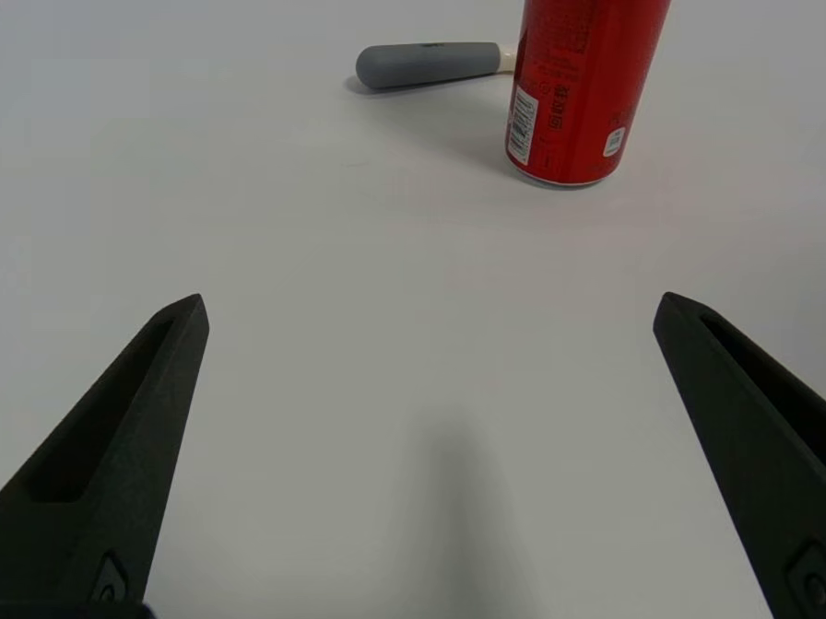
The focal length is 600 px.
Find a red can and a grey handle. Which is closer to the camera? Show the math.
Red can: pixel (588, 38), depth ~ 23.0 cm
Grey handle: pixel (395, 65), depth ~ 33.0 cm
Compare the depths: 23.0 < 33.0
Closer: red can
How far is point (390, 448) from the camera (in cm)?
19.1
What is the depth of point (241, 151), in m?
0.31
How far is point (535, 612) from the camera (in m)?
0.16
